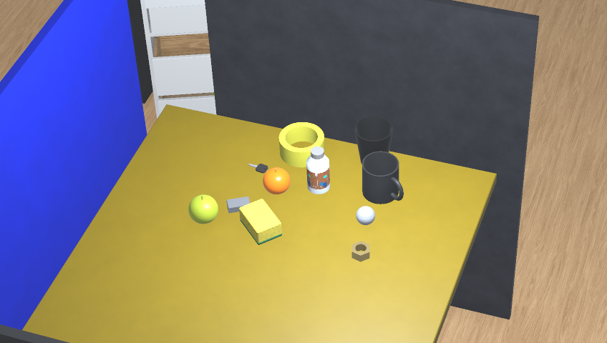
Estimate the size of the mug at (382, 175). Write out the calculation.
True size ≈ 11.9 cm
Endpoints: (382, 151), (382, 204)
Size in pixels = 204 - 151 = 53 px
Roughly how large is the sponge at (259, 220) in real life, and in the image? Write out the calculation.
True size ≈ 9.9 cm
Endpoints: (247, 204), (273, 239)
Size in pixels = √((273 - 247)² + (239 - 204)²) = 44 px
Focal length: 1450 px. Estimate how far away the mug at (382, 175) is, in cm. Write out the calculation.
Depth = focal length × true size / size in pixels = 1450 × 11.9 / 53 = 325.6 cm
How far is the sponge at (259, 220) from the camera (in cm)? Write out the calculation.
Depth = focal length × true size / size in pixels = 1450 × 9.9 / 44 = 326.2 cm
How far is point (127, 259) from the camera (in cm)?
318.3
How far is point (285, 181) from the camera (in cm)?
328.2
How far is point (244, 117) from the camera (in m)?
3.93
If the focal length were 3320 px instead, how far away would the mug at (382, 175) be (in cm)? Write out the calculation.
Depth = focal length × true size / size in pixels = 3320 × 11.9 / 53 = 745.4 cm
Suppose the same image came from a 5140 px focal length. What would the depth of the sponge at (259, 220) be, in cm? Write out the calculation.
Depth = focal length × true size / size in pixels = 5140 × 9.9 / 44 = 1156.5 cm
